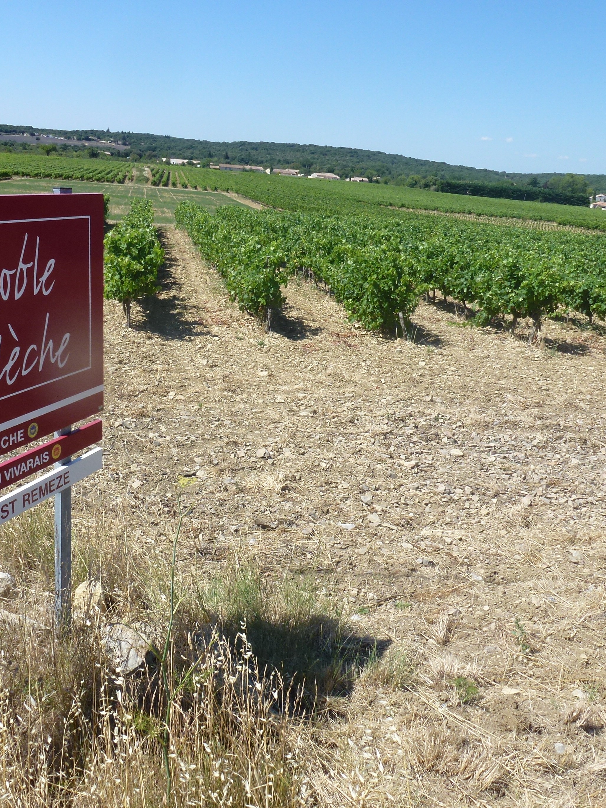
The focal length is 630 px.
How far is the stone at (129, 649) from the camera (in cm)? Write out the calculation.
Endpoints: (112, 623), (137, 668)
Physical size: about 23.8 cm
Size in pixels = sqrt((137 - 112)^2 + (668 - 623)^2) = 51 px
Distance = focal length * physical size / size in pixels = 630 * 23.8 / 51 = 294.0 cm
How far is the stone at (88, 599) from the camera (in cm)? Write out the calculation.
Endpoints: (87, 580), (87, 624)
Physical size: about 23.4 cm
Size in pixels = 624 - 580 = 44 px
Distance = focal length * physical size / size in pixels = 630 * 23.4 / 44 = 335.0 cm
